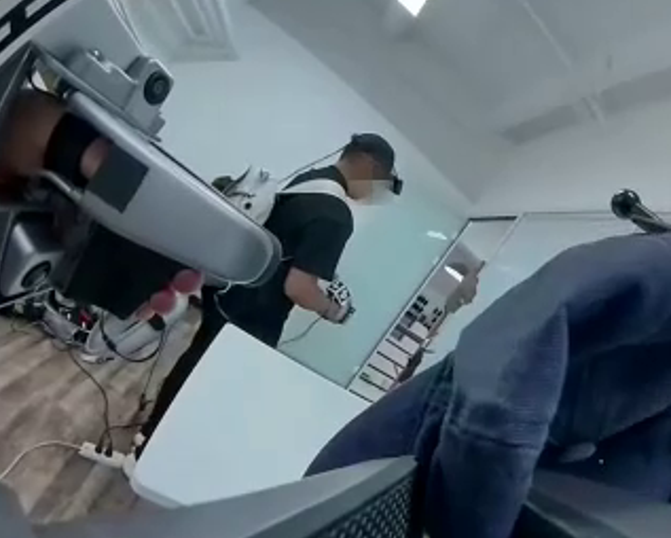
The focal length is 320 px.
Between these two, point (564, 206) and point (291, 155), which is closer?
point (564, 206)

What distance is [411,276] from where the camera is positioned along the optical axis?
9.670 ft

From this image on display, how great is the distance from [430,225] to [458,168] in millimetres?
633

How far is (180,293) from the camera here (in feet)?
0.510

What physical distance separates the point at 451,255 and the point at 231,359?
2.539 m

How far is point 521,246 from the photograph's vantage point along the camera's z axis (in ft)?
6.163

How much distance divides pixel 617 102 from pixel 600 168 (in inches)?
25.69

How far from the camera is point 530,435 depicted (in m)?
0.057

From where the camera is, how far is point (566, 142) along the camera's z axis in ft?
6.773

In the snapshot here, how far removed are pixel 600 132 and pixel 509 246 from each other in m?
1.131

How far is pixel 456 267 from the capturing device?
2.730 metres

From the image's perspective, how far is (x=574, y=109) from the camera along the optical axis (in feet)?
6.274

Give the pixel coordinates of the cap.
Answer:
[595, 356]

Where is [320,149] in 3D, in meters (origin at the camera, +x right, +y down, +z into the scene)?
(-0.153, -1.002, 2.758)

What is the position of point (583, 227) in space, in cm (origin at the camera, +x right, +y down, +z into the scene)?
(135.1, -27.9, 144.1)

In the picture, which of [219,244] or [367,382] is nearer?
[219,244]

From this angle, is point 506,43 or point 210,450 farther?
point 506,43

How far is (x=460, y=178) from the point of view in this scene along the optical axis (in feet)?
9.540
